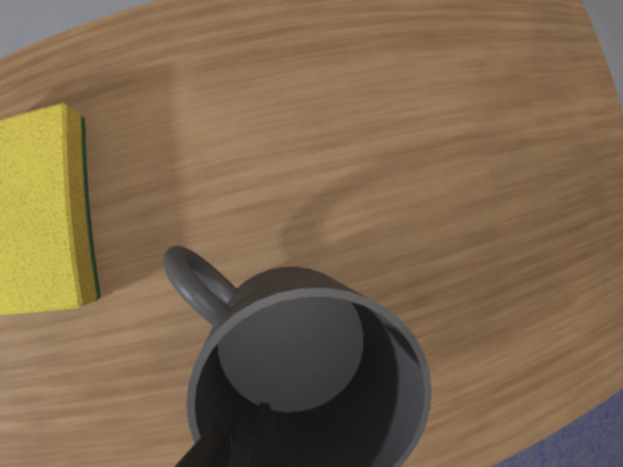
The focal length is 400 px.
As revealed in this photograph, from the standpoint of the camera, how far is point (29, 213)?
181 millimetres

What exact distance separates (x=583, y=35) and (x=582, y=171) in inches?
5.06

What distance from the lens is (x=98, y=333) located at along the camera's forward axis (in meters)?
0.215

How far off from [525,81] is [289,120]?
17.9 centimetres

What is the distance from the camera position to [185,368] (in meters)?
0.222

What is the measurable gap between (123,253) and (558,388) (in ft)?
1.070

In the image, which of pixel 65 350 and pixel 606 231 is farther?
pixel 606 231

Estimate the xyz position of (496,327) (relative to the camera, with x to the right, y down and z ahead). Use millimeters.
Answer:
(127, 64, 250)

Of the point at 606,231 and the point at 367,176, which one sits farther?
the point at 606,231

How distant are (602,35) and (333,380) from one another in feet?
1.225

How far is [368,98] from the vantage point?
0.238m

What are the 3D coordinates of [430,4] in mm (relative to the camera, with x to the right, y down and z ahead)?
(85, -163, 246)

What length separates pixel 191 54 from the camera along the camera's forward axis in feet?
0.734

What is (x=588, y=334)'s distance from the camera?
0.862 ft

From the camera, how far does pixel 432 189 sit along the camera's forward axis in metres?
0.244

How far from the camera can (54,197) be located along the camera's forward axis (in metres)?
0.184
